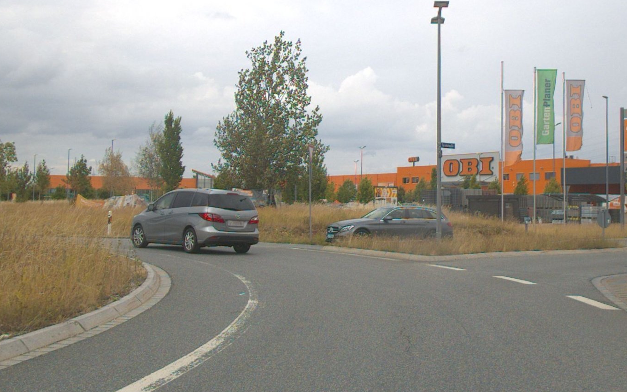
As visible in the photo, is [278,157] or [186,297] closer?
[186,297]

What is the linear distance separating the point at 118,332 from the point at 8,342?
1231 mm

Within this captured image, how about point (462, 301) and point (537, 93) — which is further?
point (537, 93)

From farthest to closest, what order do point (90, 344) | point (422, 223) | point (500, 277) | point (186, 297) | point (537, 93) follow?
point (537, 93), point (422, 223), point (500, 277), point (186, 297), point (90, 344)

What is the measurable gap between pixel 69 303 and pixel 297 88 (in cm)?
3660

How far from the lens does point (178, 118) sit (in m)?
51.2

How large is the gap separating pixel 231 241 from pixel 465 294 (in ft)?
26.9

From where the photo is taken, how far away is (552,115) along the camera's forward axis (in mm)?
45040

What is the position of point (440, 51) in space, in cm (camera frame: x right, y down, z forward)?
(387, -422, 2252)

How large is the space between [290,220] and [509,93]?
1775cm

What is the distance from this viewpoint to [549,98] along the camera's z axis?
4499 centimetres

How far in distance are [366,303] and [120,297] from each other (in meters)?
3.34

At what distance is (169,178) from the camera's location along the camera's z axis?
167 feet

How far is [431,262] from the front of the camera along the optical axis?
1814 centimetres

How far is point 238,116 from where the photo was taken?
150 ft

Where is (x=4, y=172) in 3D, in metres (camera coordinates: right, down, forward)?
(-28.88, -2.15, 71.09)

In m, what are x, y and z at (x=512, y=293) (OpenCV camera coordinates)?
(3.15, 1.47, 11.70)

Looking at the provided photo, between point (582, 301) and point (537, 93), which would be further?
point (537, 93)

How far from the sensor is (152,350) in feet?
23.7

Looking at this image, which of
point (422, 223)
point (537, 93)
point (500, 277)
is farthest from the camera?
point (537, 93)

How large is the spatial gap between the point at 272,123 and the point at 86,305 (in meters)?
36.1

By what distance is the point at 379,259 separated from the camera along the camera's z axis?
18975 mm

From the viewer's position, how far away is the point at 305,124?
4572cm
